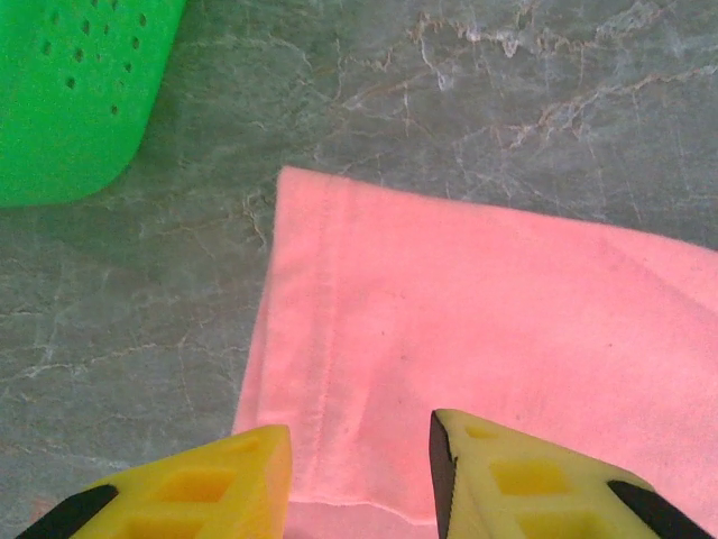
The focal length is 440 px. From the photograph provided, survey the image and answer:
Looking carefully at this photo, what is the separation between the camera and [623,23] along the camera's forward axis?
5.82 inches

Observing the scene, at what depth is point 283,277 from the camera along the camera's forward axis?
0.152 meters

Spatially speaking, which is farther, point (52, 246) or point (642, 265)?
point (52, 246)

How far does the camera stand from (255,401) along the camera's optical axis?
160 millimetres

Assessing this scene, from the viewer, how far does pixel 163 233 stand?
0.167 m

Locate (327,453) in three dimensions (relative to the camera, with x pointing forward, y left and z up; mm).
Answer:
(157, 9, -65)

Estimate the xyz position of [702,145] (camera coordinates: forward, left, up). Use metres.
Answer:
(0.144, -0.115, 0.041)

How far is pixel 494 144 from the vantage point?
0.500 ft

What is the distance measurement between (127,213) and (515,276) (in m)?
0.145

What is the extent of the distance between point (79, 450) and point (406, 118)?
176 mm

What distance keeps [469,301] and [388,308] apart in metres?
0.028

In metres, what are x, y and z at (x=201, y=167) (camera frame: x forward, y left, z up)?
(0.165, 0.057, 0.039)

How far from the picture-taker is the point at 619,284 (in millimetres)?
146

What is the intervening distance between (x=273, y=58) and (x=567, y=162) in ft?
0.366

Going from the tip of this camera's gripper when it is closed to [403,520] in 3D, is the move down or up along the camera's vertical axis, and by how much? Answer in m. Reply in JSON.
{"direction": "down", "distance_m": 0.053}

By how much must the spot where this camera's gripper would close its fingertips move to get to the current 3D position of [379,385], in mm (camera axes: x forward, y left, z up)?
(62, -8, -6)

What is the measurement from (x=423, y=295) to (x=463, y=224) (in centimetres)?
2.9

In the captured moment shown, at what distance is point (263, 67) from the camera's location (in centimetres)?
16.3

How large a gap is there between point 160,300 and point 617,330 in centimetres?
16.2

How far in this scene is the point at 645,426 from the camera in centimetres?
14.4

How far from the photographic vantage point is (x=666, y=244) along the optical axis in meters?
0.144

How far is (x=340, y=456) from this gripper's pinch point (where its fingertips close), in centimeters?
7.0

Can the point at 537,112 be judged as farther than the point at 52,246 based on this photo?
No

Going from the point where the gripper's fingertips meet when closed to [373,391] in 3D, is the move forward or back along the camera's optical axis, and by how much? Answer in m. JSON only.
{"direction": "forward", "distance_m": 0.062}
